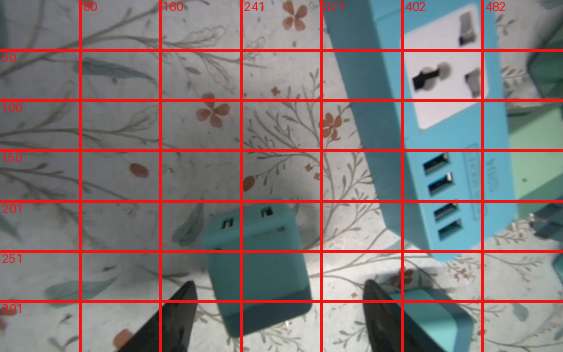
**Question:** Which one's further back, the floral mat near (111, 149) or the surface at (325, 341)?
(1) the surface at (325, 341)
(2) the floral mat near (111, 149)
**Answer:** (1)

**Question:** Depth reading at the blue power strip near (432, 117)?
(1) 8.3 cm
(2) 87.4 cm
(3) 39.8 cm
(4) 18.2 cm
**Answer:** (1)

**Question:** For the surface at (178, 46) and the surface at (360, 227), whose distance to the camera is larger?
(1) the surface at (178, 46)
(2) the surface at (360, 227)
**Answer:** (2)

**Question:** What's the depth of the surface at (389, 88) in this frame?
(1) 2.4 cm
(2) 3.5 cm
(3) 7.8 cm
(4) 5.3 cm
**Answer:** (3)

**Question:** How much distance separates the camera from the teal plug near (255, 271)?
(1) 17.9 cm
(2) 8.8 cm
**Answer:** (2)

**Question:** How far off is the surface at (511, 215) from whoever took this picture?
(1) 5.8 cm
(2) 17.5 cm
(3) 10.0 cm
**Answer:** (3)

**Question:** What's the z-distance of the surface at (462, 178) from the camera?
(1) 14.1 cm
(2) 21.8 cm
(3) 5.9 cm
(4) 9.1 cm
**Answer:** (4)

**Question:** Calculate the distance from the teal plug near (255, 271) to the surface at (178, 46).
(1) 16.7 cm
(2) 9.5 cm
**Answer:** (2)

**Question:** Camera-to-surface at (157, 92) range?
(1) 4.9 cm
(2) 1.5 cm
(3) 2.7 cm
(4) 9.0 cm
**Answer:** (4)

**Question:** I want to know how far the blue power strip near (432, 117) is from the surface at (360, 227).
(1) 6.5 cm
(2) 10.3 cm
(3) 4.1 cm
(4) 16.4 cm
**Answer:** (1)

